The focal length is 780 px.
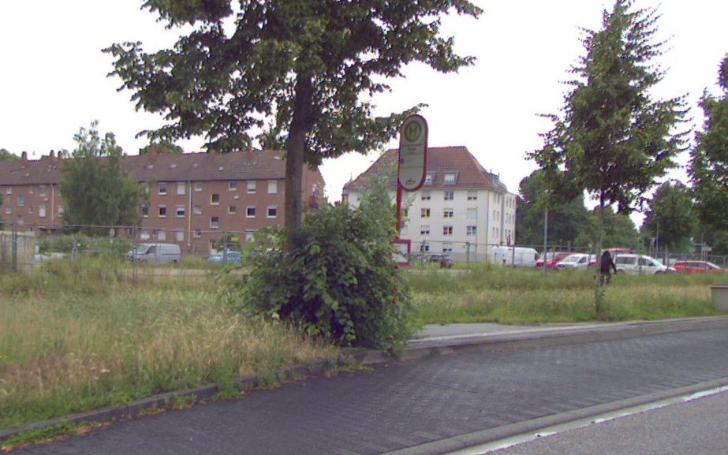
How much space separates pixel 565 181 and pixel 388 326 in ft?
31.1

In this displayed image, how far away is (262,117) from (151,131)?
64.6 inches

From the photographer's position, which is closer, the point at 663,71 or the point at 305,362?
the point at 305,362

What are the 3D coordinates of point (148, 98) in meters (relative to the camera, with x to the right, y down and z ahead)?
(-2.71, -1.56, 9.63)

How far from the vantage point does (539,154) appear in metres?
20.7

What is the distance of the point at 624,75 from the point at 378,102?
7.49m

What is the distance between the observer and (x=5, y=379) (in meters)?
6.50

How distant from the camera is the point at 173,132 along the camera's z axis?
10.5 m

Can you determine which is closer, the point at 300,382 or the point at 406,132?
the point at 300,382

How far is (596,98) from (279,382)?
42.3 feet

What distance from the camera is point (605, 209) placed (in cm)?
1953

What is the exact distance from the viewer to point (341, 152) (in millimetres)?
12991

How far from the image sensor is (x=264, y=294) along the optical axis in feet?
36.7

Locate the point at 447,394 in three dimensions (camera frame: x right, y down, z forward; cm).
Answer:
(86, 170, 849)

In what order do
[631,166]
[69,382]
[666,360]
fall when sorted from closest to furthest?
[69,382], [666,360], [631,166]

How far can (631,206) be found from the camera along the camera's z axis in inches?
783

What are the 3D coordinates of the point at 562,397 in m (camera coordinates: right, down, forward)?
(2.05, 1.74, 8.69)

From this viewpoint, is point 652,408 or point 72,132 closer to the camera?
point 652,408

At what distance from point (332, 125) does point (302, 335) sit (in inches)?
132

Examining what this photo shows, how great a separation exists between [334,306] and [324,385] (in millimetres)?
2674

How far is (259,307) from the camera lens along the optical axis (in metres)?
10.5

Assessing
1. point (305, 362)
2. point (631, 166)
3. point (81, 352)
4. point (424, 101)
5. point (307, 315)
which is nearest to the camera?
point (81, 352)

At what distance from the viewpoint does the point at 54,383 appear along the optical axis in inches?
262
